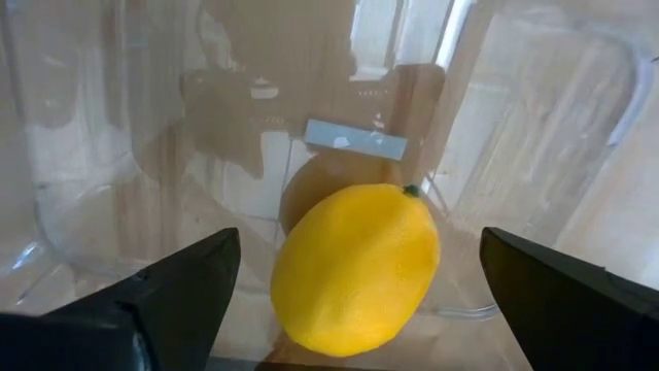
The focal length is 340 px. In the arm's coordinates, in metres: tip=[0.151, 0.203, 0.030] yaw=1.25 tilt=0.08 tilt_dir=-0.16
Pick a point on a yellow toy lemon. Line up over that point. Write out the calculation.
Yellow toy lemon: at (354, 269)
Going straight down, the gripper lands at: (361, 244)
Offset right in the image ≈ -0.003 m
Offset up in the image ≈ -0.001 m
Image right, in the arm's axes = (cos(yaw), sin(yaw)) = (cos(1.25), sin(1.25)) = (0.315, 0.949)
Image up, in the arm's axes = (-sin(yaw), cos(yaw)) = (-0.949, 0.315)
Move = offset right · image right + offset up · image up = -0.003 · (0.315, 0.949) + (-0.001) · (-0.949, 0.315) = (0.000, -0.003) m
Target = tip + move = (0.151, 0.203) + (0.000, -0.003) = (0.151, 0.200) m
Length of the move = √(0.000² + (-0.003)²) = 0.003 m
Lined up already (within 0.02 m)? 0.003 < 0.02, so yes
